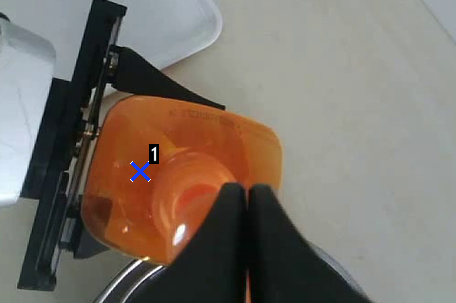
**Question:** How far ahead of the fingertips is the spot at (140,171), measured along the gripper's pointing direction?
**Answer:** The spot at (140,171) is 82 mm ahead.

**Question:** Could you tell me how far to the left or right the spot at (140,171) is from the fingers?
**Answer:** 49 mm to the left, more or less.

